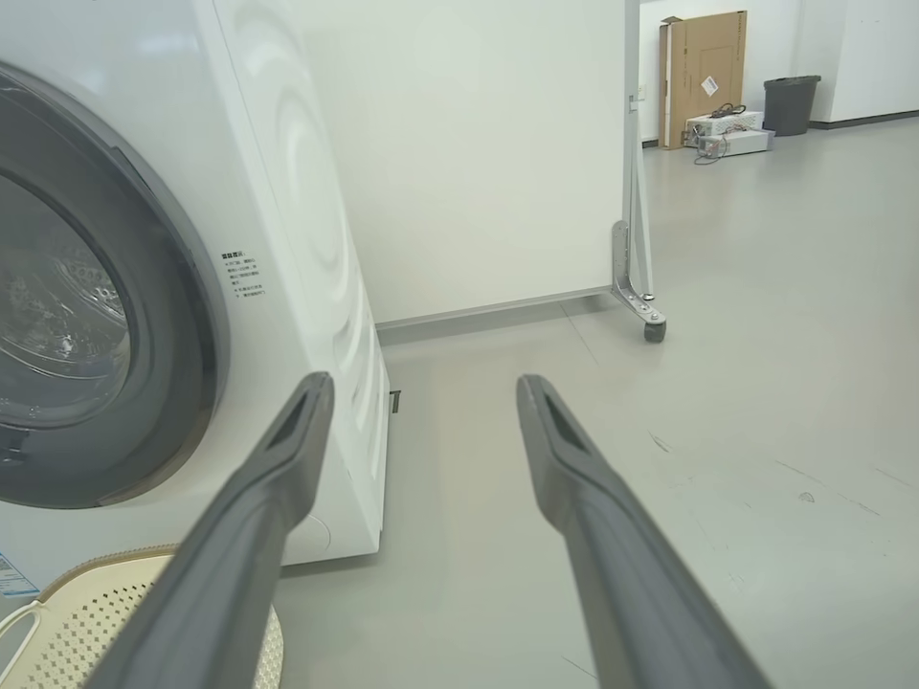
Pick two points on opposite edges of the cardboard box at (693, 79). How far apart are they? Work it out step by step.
Real span ≈ 45.3 cm
Edges: (660, 79), (742, 80)
Apparent span = √((742 − 660)² + (80 − 79)²) = 82 px
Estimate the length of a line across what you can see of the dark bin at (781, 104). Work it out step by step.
Real span ≈ 22.4 cm
Edges: (765, 104), (812, 106)
Apparent span = √((812 − 765)² + (106 − 104)²) = 47 px
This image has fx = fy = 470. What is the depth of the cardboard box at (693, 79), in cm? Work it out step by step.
Distance = focal length × real span / apparent span = 470 × 45.3 / 82 = 259.6 cm
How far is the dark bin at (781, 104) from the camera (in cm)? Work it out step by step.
Distance = focal length × real span / apparent span = 470 × 22.4 / 47 = 224.0 cm
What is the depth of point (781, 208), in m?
1.506
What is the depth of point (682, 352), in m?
0.922
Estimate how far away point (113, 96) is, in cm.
35.2
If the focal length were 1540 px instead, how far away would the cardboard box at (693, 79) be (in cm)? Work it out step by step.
Distance = focal length × real span / apparent span = 1540 × 45.3 / 82 = 850.8 cm
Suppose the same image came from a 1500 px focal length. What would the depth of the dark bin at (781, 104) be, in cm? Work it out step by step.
Distance = focal length × real span / apparent span = 1500 × 22.4 / 47 = 714.9 cm
